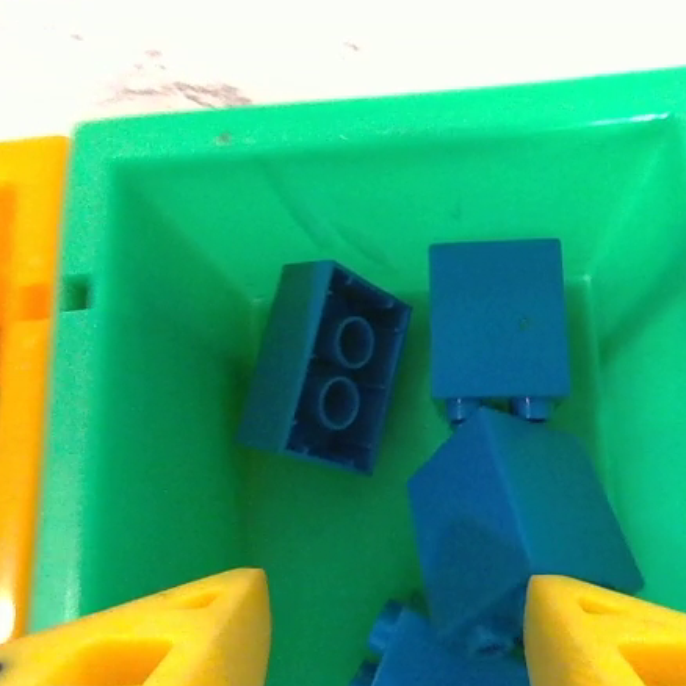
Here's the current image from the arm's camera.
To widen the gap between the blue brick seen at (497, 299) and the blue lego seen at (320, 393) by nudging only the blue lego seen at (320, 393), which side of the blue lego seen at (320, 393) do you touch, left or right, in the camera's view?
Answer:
right
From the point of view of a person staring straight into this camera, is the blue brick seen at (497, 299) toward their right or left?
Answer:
left
